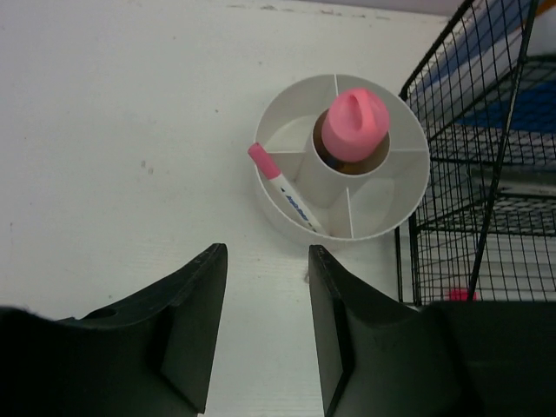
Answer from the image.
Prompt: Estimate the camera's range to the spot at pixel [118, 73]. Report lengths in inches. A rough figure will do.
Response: Looks like 15 inches.

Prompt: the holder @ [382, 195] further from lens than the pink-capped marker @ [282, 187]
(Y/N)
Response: Y

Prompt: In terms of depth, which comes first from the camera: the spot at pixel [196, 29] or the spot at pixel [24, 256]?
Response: Pretty sure it's the spot at pixel [24, 256].

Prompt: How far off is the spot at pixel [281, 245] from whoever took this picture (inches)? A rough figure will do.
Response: I'd say 14 inches.

